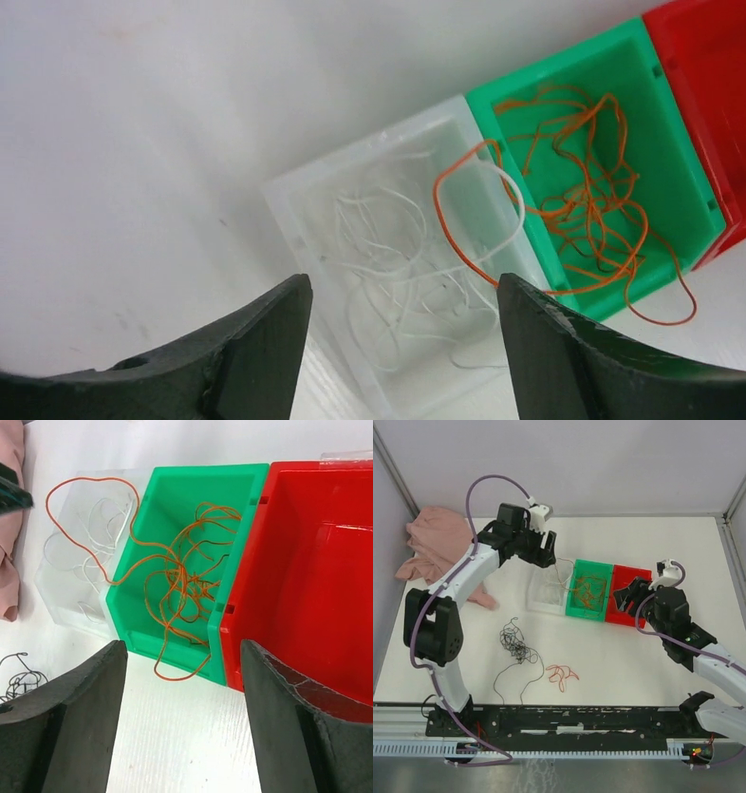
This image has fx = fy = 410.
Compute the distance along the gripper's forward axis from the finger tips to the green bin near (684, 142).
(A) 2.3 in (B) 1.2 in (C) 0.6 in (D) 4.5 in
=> (D)
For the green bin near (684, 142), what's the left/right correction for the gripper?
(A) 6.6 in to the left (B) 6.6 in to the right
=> (B)
